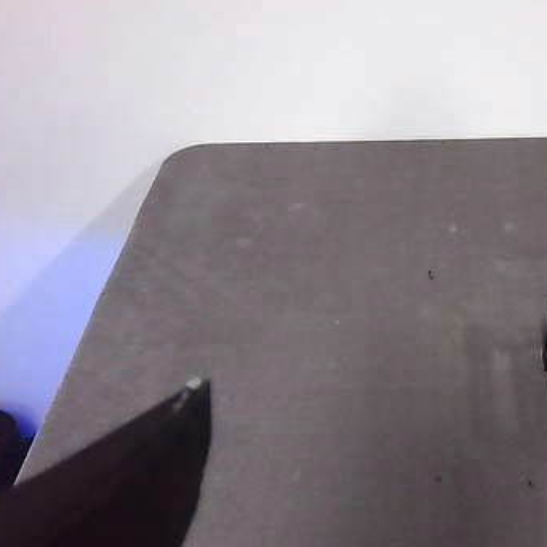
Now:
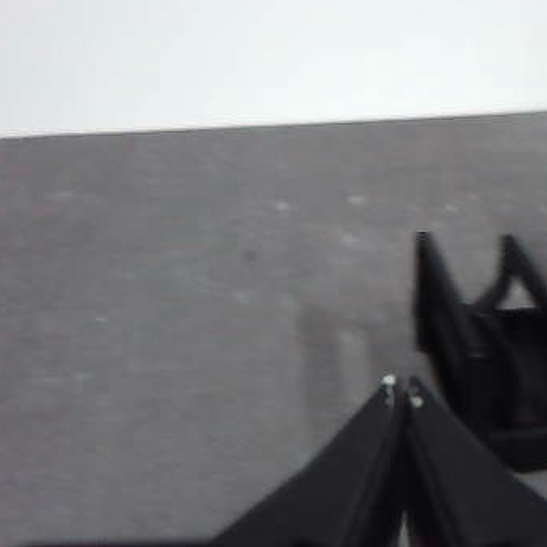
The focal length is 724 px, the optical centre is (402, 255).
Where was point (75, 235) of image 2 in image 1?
[311, 246]
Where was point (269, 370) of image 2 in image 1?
[446, 375]
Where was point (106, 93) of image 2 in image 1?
[321, 112]
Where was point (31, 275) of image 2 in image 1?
[287, 280]
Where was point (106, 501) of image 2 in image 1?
[356, 456]
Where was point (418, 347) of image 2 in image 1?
[546, 368]
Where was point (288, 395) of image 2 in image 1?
[458, 396]
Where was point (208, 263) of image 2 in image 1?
[402, 280]
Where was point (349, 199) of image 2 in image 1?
[502, 225]
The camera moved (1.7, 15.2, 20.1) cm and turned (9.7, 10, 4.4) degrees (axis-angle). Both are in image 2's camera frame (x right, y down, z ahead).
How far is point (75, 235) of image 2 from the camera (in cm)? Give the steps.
Same point in image 1: (311, 246)
Lens distortion: small
With the camera's turn undone = (311, 246) rotated by (-9.7, -10, -4.4) degrees = (180, 384)
Disparity in y = 384 − 235 = 149 px
Pixels from centre = 384 − 255 = 129 px
Depth = (focal length × move down − pixels from centre × move ahead) / disparity = (724 × 15.2 − 129 × 20.1) / 149 = (11004.8 − 2592.9) / 149 = 8411.9 / 149 = 56.5 cm
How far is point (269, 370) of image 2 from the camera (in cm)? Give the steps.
Same point in image 1: (446, 375)
Lens distortion: small
With the camera's turn undone = (446, 375) rotated by (-9.7, -10, -4.4) degrees = (333, 508)
Disparity in y = 508 − 370 = 138 px
Pixels from centre = 508 − 255 = 253 px
Depth = (focal length × move down − pixels from centre × move ahead) / disparity = (724 × 15.2 − 253 × 20.1) / 138 = (11004.8 − 5085.3) / 138 = 5919.5 / 138 = 42.9 cm
